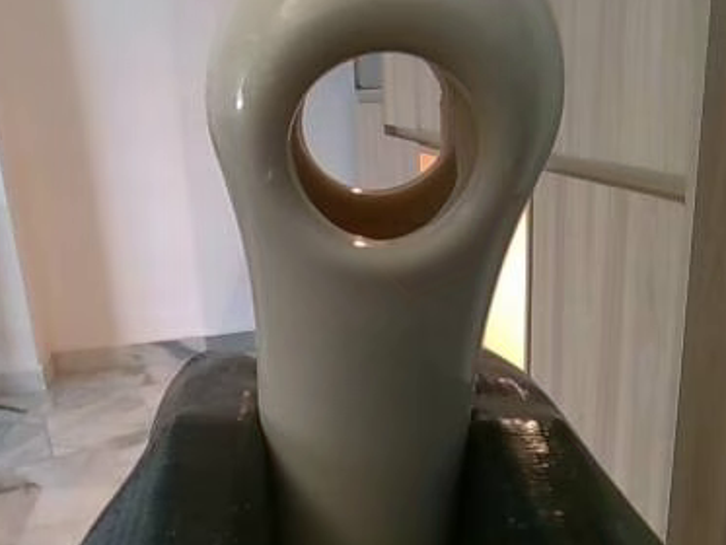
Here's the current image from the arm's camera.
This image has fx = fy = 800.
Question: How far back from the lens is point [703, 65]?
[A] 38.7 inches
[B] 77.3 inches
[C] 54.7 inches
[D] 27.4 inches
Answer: D

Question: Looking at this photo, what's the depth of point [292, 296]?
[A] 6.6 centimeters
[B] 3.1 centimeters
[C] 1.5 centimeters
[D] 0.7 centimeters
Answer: A

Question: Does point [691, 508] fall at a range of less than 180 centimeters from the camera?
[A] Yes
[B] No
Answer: A

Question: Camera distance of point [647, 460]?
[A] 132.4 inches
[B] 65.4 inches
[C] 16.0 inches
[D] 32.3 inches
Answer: D

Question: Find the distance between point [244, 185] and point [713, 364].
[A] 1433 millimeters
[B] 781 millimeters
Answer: B

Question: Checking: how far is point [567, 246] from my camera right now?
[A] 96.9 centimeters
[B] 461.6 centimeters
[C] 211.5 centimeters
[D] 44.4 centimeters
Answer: A

